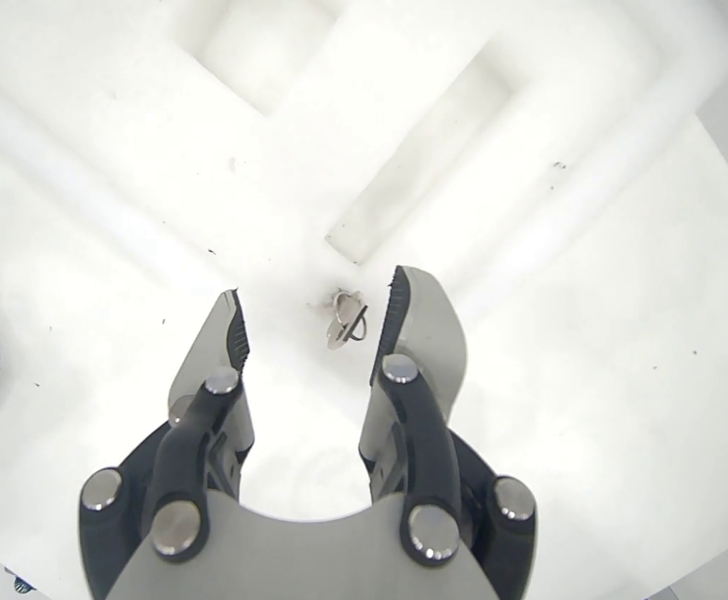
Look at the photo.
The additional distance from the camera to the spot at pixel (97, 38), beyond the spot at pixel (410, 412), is 0.03m.
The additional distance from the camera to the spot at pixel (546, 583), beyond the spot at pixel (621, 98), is 0.13m.
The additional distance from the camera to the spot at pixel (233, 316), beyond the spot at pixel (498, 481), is 0.02m.
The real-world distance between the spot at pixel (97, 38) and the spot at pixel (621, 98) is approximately 0.20m.
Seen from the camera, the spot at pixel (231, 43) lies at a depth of 0.12m.
